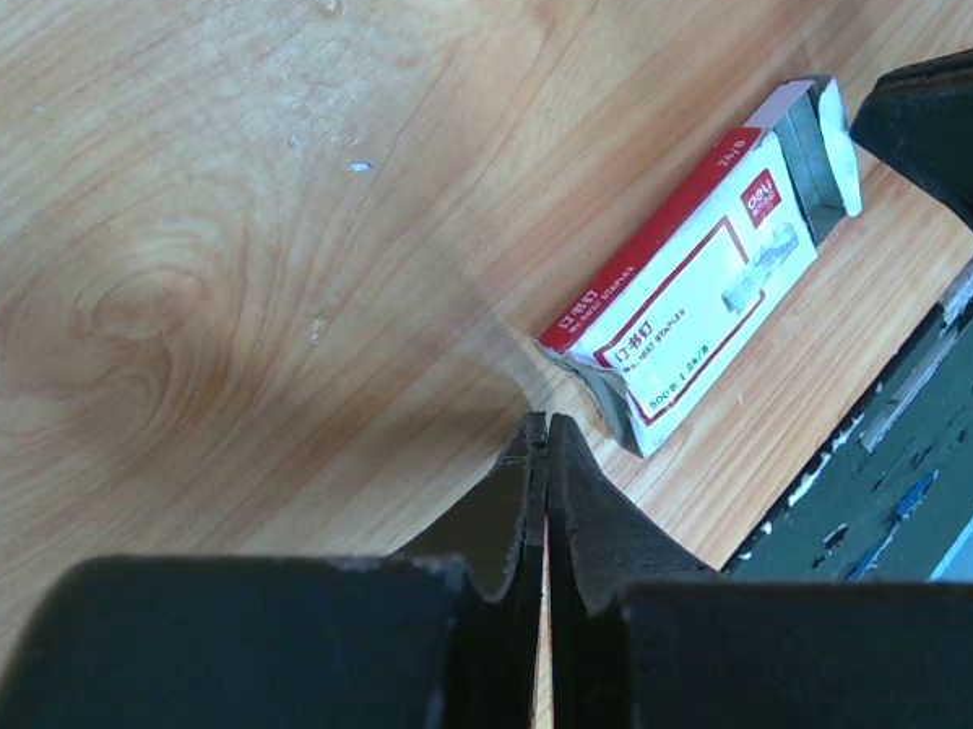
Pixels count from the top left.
Q1. Quick one: depth of the grey strip?
A1. 16 centimeters

Q2. Distance, the grey strip at pixel (809, 153) to the small white-and-red printed box at pixel (696, 281)?
A2. 4 centimeters

Q3. What's the real length of the small white-and-red printed box, longest dimension?
A3. 9 centimeters

